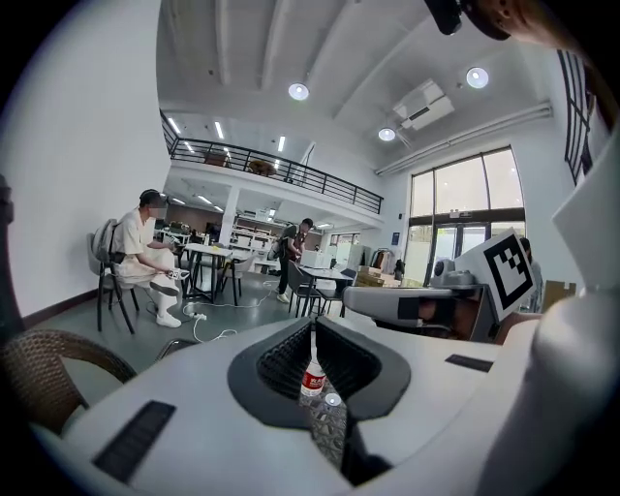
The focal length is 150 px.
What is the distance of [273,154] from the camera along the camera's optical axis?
627.3 centimetres

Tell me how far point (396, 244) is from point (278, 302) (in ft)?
13.20

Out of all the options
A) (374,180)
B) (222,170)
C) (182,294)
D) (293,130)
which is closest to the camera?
(182,294)

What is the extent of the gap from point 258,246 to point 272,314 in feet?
7.93

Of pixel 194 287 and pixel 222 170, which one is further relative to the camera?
pixel 222 170

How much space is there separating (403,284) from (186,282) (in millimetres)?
5304

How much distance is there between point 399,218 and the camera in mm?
4427

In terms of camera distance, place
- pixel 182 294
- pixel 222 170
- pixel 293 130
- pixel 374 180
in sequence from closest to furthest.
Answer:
pixel 182 294, pixel 222 170, pixel 293 130, pixel 374 180

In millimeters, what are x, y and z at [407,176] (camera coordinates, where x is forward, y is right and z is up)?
(4248, 3298, 2438)

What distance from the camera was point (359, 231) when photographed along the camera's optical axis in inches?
246.91

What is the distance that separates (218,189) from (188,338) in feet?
15.96

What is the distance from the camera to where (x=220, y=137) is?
482.6 centimetres

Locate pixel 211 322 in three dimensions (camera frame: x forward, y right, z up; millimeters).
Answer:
(1323, -1097, -823)

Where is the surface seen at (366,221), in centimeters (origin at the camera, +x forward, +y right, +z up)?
(492.5, 193.0, 91.3)

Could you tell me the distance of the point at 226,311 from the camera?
5.361ft

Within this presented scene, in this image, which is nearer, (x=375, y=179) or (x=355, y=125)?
(x=355, y=125)

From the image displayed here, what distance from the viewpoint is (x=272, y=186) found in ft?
12.59

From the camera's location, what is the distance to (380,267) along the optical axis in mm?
4279

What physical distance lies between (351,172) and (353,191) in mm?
770

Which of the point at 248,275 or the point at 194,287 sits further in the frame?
the point at 248,275

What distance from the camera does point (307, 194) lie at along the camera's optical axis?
13.610 feet

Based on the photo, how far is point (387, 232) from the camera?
480.1 centimetres

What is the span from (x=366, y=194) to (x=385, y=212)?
3.193 feet
